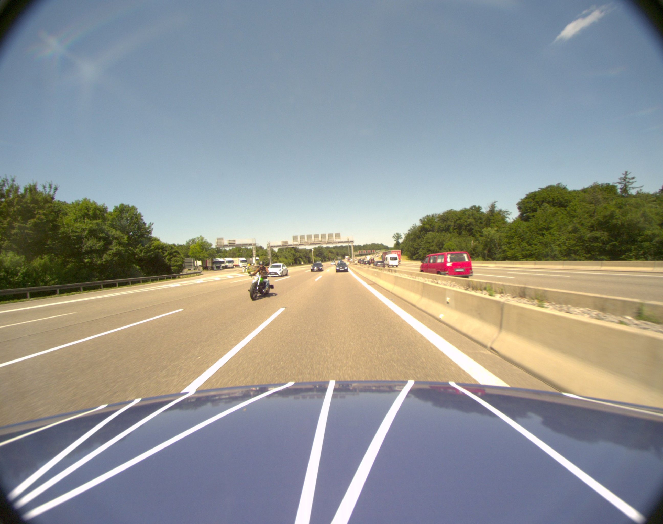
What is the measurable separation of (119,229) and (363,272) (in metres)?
35.8

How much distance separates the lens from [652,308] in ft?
22.5

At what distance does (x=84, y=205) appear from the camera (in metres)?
29.1

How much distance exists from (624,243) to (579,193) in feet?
117

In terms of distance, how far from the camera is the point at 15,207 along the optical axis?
19771 millimetres

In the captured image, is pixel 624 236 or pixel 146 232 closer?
pixel 146 232

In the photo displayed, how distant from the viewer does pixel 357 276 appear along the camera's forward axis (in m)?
23.9

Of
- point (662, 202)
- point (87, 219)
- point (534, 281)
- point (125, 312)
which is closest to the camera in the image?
point (125, 312)

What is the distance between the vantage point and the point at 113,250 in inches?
1092

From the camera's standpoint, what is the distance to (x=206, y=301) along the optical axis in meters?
10.6

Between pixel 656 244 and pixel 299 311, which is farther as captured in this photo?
pixel 656 244

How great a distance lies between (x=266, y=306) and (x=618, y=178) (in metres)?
92.4

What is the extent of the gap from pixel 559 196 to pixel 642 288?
90102 mm

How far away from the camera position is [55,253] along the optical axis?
2263 centimetres

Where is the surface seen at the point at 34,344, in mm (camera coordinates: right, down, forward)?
(-6661, 1777, 5203)

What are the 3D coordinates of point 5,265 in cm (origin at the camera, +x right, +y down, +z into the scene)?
(-2584, 6, 1838)

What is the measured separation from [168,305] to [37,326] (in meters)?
3.38

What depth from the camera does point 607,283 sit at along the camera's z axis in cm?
1227

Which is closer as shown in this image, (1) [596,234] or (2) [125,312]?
(2) [125,312]

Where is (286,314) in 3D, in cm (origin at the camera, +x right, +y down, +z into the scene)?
(-149, 160, 756)

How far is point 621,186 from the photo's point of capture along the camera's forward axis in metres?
58.1

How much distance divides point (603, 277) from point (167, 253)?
55135 mm

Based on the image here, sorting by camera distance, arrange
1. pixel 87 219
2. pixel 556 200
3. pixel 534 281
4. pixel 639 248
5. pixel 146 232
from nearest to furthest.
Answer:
pixel 534 281 < pixel 87 219 < pixel 146 232 < pixel 639 248 < pixel 556 200
